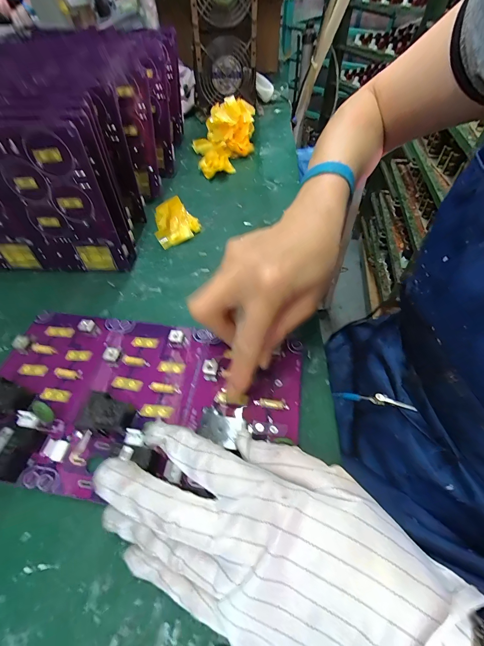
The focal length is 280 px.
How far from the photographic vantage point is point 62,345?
9.80 inches

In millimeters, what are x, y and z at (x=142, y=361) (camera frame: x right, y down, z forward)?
(-82, 32, 232)

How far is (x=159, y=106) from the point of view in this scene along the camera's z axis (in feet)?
1.341

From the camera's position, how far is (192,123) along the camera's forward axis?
58.3 cm

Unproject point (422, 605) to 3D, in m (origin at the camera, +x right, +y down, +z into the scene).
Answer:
(0.072, 0.112, 0.112)

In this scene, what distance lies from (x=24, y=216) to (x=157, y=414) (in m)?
0.224

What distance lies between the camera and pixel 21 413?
0.205 metres

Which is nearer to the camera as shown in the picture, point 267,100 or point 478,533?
point 478,533

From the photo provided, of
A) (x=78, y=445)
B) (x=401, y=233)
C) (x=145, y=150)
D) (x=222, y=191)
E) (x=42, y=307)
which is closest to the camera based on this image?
(x=78, y=445)

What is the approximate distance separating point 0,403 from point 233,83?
691 millimetres

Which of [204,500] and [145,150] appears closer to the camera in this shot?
[204,500]

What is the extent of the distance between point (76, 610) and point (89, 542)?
1.13 inches

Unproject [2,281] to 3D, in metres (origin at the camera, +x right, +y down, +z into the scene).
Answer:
(-0.260, -0.046, 0.306)

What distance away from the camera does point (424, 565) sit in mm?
126

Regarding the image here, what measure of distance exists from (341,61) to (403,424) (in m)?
1.649

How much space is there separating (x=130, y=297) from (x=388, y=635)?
0.288 m

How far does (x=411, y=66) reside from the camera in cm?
26.9

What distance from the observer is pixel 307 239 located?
0.683 feet

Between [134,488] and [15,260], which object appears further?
[15,260]

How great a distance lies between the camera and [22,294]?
0.962ft

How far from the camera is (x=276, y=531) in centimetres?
12.4

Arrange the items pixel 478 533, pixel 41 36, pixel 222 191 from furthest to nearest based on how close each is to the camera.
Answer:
pixel 41 36 > pixel 222 191 > pixel 478 533

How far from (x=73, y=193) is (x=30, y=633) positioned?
0.294m
